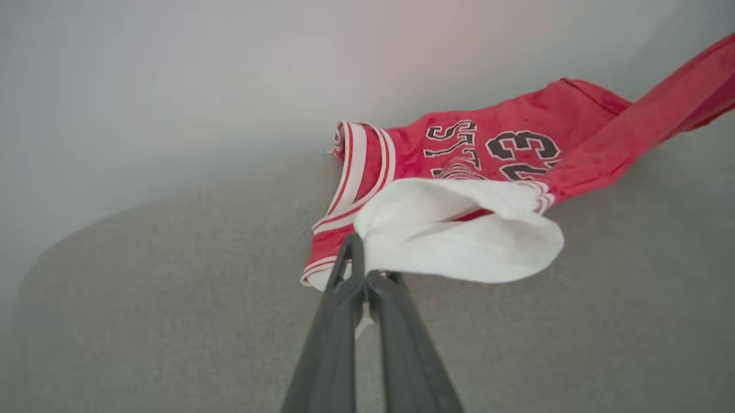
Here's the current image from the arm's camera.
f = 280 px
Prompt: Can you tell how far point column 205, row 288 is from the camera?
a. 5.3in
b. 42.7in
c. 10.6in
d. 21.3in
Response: c. 10.6in

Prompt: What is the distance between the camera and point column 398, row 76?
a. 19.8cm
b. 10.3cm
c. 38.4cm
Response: c. 38.4cm

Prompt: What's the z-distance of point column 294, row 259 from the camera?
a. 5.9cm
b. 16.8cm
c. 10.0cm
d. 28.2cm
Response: d. 28.2cm

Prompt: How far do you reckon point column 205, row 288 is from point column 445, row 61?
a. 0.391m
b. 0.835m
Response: a. 0.391m

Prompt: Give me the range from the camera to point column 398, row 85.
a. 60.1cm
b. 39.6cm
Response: b. 39.6cm

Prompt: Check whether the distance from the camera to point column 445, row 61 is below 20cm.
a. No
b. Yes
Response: a. No

